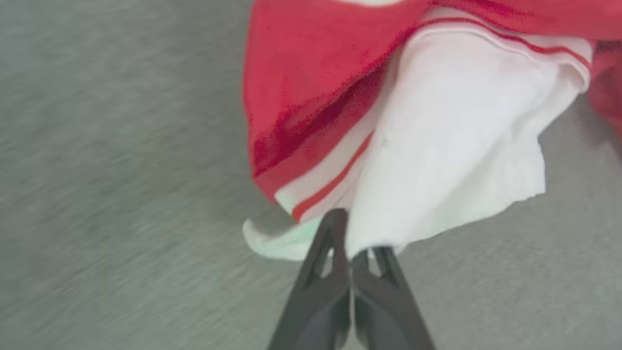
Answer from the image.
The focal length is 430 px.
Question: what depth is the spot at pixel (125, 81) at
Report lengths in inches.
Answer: Around 6.7 in.

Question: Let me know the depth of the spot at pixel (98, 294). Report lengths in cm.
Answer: Around 16.8 cm.

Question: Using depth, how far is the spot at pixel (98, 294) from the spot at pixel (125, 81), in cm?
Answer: Around 8.1 cm.

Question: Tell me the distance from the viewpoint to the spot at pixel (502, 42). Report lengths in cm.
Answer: Around 13.5 cm.

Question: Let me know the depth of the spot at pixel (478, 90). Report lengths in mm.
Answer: Around 124 mm.

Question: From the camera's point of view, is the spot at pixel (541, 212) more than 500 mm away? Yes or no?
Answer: No.

